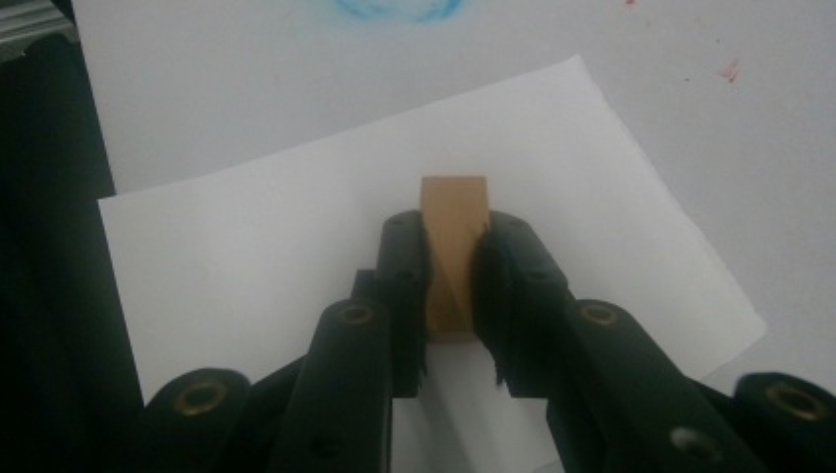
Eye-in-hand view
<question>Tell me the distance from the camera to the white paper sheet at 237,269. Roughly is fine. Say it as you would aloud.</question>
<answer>one hundred eleven millimetres</answer>
